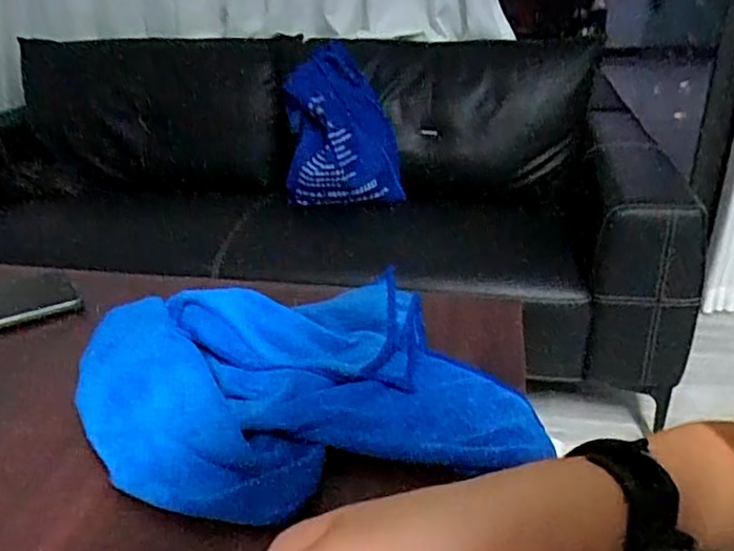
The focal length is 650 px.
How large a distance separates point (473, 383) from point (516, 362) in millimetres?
1023

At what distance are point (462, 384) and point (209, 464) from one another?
171 mm

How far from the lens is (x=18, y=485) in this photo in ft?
1.252

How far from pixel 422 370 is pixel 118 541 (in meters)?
0.207

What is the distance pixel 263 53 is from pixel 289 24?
0.185 meters

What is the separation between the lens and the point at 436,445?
38.0 centimetres

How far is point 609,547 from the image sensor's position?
27.8cm

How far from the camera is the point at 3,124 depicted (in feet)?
6.072

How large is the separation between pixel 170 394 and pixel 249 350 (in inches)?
2.36

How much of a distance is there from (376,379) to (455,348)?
39.57 inches

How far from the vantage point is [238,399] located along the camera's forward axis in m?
0.402

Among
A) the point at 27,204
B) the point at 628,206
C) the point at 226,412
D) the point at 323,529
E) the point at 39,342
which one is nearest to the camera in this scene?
the point at 323,529

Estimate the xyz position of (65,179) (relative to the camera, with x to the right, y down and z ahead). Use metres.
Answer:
(-0.942, -0.301, 2.039)

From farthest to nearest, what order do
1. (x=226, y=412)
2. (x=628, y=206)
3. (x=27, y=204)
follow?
(x=27, y=204) > (x=628, y=206) > (x=226, y=412)

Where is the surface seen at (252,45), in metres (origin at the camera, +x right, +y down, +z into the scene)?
(-0.328, -0.661, 1.875)

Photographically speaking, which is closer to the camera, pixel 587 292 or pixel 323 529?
pixel 323 529

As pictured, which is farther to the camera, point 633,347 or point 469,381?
point 633,347

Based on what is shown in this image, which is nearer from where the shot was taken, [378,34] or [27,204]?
[378,34]

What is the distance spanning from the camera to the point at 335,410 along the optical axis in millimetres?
391

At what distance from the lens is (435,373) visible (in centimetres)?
44.0

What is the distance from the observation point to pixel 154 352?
1.394 feet

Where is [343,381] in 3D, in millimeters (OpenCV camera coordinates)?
(-15, 67, 413)

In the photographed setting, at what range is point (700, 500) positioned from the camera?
35.1 cm
